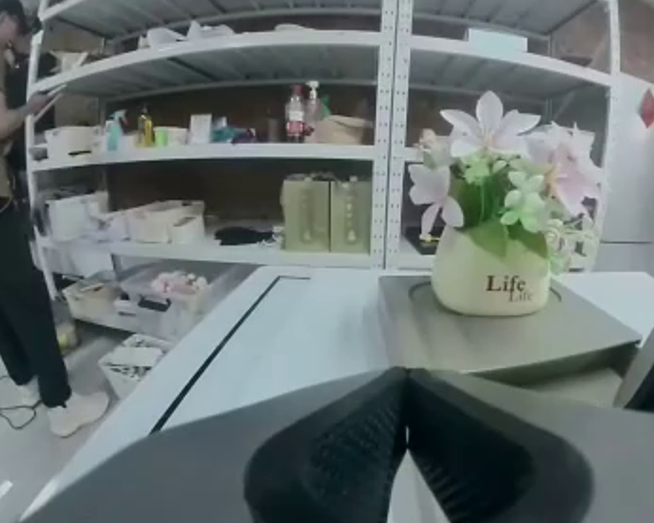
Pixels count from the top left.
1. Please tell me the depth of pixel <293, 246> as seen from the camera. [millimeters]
It's about 1169 mm away.
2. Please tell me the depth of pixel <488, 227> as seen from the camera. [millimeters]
It's about 190 mm away.
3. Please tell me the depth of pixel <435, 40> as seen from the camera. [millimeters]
It's about 792 mm away.
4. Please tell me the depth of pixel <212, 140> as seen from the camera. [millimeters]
It's about 1178 mm away.
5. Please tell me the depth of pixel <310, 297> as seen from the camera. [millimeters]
It's about 413 mm away.
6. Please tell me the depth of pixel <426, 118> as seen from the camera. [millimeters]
It's about 1442 mm away.
